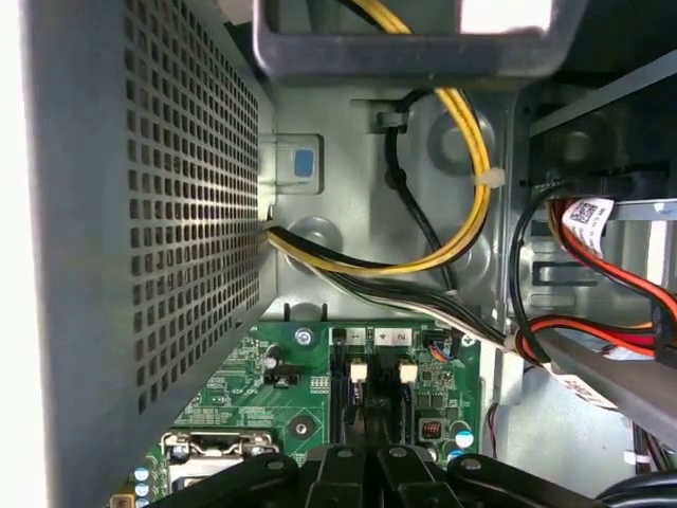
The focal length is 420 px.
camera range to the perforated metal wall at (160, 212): 7.0 cm
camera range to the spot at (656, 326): 11.5 cm
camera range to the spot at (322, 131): 19.0 cm
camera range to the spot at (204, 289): 9.4 cm
